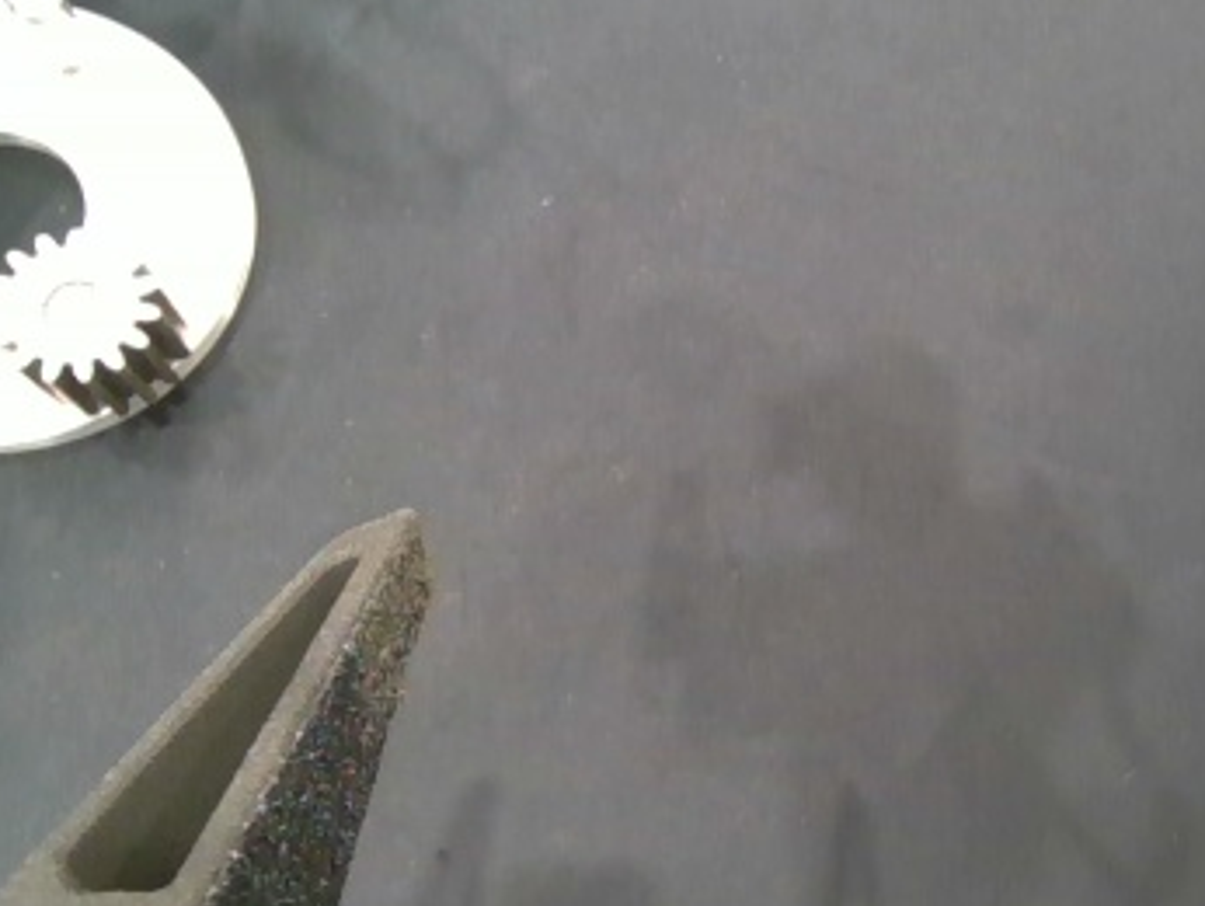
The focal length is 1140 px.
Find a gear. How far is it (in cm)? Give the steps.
Pixel: (99, 346)
Edges: (35, 245), (140, 401)
Size in the image = √((140 − 35)² + (401 − 245)²) = 188 px
Actual size ≈ 5.2 cm
Depth = focal length × actual size / size in the image = 1140 × 5.2 / 188 = 31.5 cm
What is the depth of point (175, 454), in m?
0.315
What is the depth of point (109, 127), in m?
0.324
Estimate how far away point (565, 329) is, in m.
0.341
